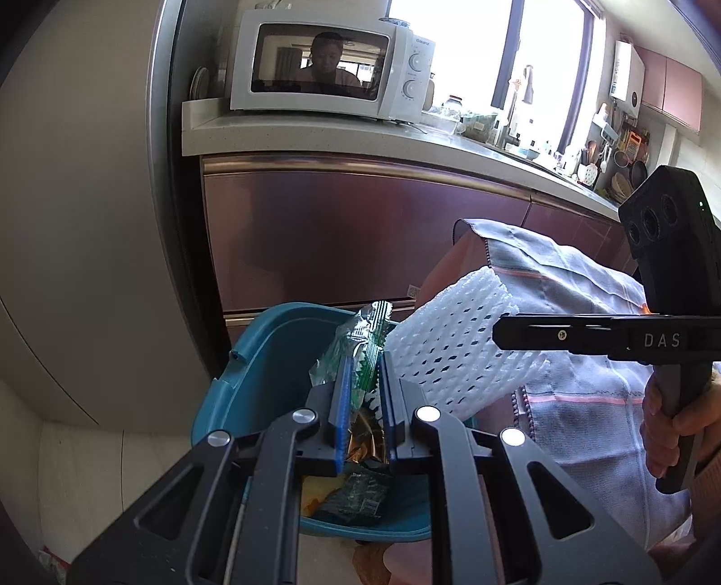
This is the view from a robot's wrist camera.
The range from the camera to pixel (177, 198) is 34 centimeters.
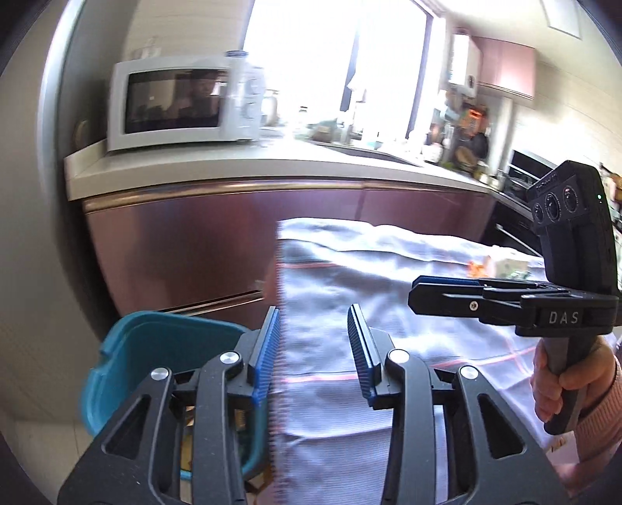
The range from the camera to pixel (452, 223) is 125 centimeters.
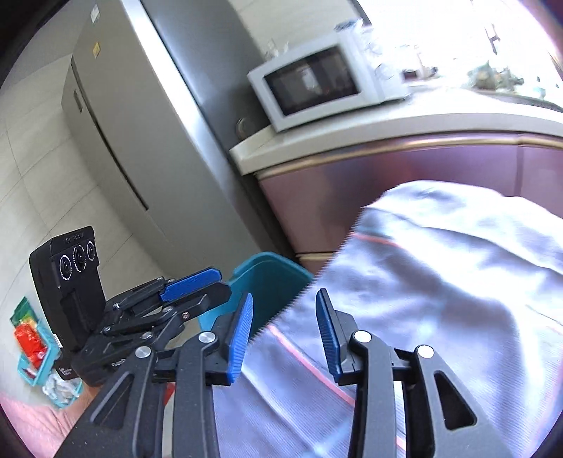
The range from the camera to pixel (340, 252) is 26 centimeters.
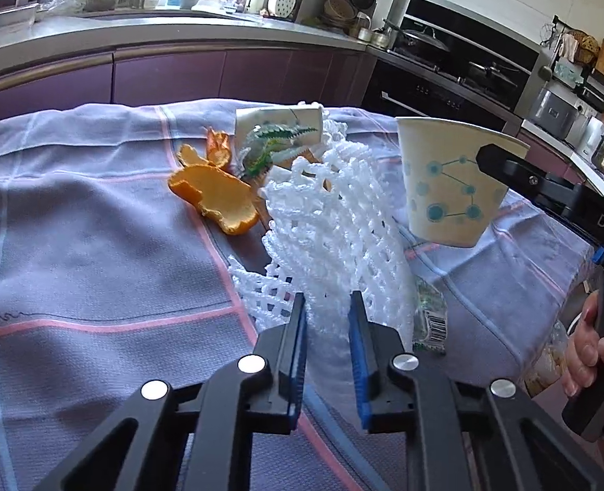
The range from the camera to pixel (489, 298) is 25 centimeters.
